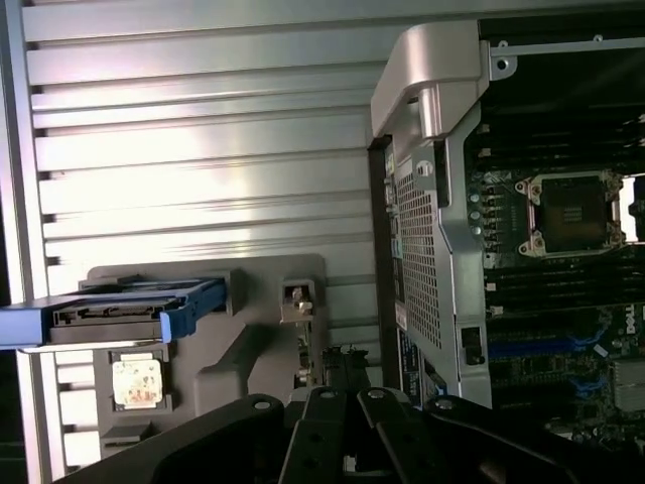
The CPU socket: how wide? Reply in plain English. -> About 82 mm across.
